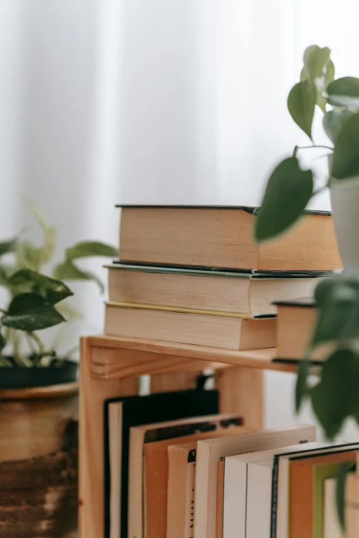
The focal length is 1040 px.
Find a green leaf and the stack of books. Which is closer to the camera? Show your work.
Green leaf: at (283, 199), depth ≈ 86.1 cm
Stack of books: at (210, 274), depth ≈ 103.2 cm
Depths: 86.1 < 103.2
Answer: green leaf
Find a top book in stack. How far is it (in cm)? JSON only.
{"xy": [224, 238], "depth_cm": 103.4}
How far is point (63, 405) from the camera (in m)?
1.188
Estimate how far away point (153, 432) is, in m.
1.131
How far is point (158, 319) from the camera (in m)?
1.070
